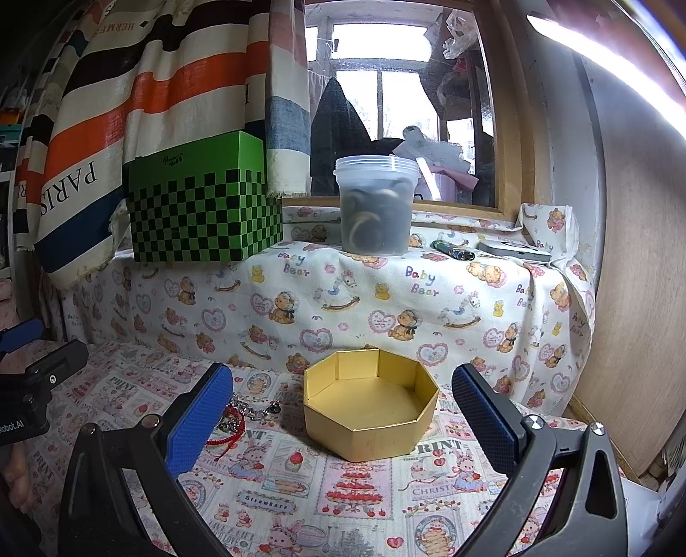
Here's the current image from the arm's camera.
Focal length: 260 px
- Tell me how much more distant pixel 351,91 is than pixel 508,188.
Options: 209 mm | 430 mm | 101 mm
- 101 mm
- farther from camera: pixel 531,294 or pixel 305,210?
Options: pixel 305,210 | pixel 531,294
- pixel 305,210
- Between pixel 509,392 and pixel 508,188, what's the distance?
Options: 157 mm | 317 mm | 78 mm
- 317 mm
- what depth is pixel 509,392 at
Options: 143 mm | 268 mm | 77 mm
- 268 mm
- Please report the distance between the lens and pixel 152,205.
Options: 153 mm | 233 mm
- 233 mm
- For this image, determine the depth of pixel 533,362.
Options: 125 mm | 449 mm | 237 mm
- 237 mm
